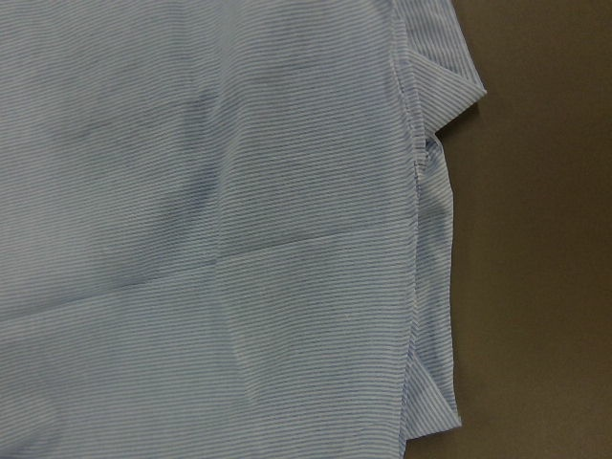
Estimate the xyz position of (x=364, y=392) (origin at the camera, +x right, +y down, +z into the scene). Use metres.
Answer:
(0.033, 0.095, 0.254)

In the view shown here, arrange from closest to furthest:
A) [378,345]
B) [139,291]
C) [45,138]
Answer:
[378,345]
[139,291]
[45,138]

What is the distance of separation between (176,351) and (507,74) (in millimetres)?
264

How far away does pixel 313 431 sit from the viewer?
25.8 cm

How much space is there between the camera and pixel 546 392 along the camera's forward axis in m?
0.26

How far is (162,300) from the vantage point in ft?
0.92

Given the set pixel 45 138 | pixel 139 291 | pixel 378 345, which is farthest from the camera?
pixel 45 138

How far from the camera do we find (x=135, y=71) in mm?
298

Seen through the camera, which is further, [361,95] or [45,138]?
[45,138]

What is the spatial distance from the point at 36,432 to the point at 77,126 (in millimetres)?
205

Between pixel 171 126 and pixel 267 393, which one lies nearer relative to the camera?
pixel 267 393

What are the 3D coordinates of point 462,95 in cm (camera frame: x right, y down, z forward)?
(9.1, -7.8, 26.0)

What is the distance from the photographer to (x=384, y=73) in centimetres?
26.5

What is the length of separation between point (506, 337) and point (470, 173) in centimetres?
10.1

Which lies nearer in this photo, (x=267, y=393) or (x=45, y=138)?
(x=267, y=393)

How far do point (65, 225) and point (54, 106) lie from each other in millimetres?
84

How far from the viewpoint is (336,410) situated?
0.841ft

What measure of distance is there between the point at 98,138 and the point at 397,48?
0.20 metres

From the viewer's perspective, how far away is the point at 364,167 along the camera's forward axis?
0.870 ft

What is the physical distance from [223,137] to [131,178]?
0.07 m

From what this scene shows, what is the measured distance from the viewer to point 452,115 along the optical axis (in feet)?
0.86

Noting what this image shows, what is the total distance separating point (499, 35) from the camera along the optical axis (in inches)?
10.51

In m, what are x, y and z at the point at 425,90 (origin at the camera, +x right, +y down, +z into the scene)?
(0.070, -0.082, 0.262)
